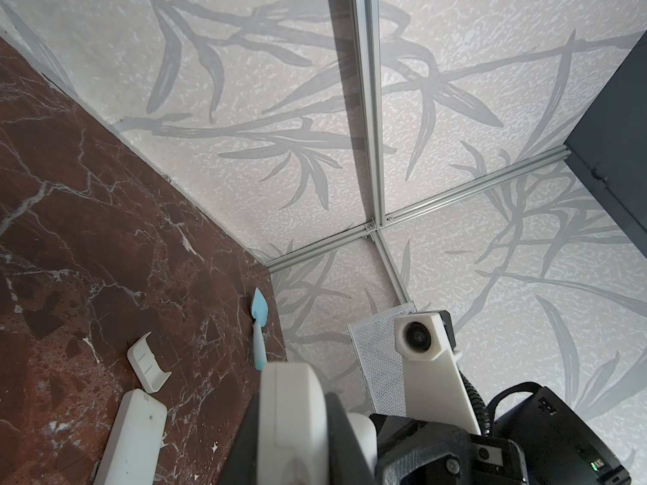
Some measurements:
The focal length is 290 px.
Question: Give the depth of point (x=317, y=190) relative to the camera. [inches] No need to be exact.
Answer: About 29 inches from the camera.

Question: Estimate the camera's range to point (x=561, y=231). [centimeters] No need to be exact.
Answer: I'd estimate 85 centimeters.

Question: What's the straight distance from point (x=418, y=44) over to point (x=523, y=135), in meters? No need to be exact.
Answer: About 0.49 meters.

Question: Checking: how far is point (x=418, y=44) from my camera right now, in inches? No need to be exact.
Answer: Estimated at 19 inches.

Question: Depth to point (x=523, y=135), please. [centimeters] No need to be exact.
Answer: It's 81 centimeters away.

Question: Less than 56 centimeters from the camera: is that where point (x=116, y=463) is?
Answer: Yes.

